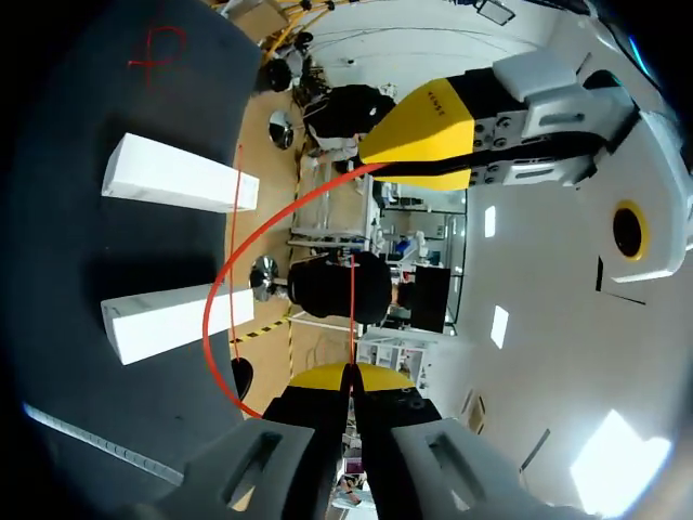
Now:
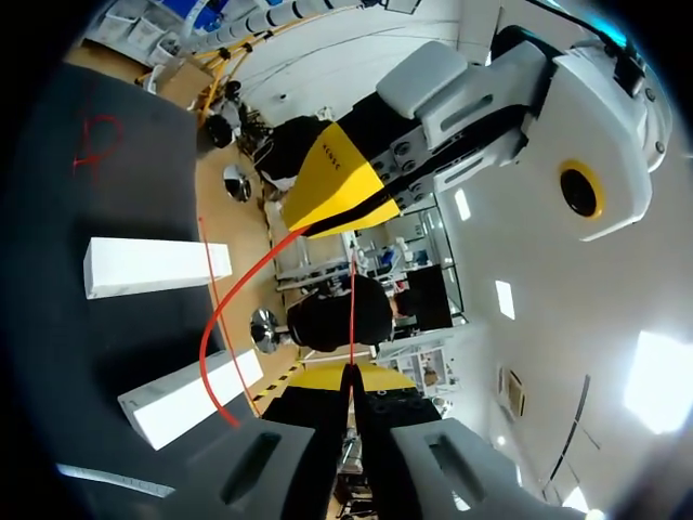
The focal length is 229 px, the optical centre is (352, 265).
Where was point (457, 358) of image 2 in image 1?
[434, 365]
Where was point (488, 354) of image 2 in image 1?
[465, 373]
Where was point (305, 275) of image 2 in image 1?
[319, 237]
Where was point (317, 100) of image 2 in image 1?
[384, 75]
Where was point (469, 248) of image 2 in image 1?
[482, 265]
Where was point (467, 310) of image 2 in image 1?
[459, 323]
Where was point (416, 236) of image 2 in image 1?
[436, 236]
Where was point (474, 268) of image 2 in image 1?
[481, 285]
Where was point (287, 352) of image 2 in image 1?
[278, 305]
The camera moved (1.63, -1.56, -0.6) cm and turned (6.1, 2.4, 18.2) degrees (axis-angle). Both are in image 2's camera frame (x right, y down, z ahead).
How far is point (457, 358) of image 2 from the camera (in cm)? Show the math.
In image 1: (434, 365)
Lens distortion: too large to triangulate
Depth: about 417.1 cm
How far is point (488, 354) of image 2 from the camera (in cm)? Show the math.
In image 1: (465, 373)
Lens distortion: too large to triangulate
Depth: about 398.3 cm
